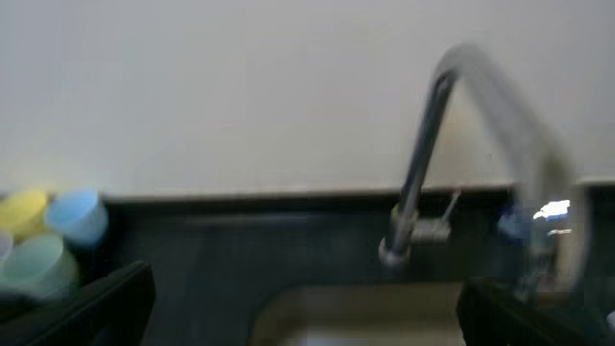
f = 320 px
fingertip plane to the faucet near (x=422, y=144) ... 27.0 cm.
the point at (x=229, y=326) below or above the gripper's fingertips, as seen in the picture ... Below.
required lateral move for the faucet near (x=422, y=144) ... Right.
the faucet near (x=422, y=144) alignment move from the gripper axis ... Right by 12.9 cm, down by 6.4 cm.
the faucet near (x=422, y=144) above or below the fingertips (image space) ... Above.
